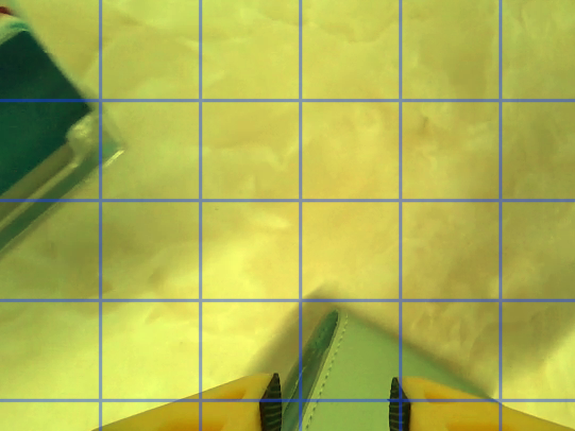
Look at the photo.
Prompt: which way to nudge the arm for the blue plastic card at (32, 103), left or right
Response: left

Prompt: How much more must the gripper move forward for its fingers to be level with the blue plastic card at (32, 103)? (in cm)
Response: 4.8 cm

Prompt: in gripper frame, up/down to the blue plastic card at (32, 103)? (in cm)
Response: up: 5.7 cm

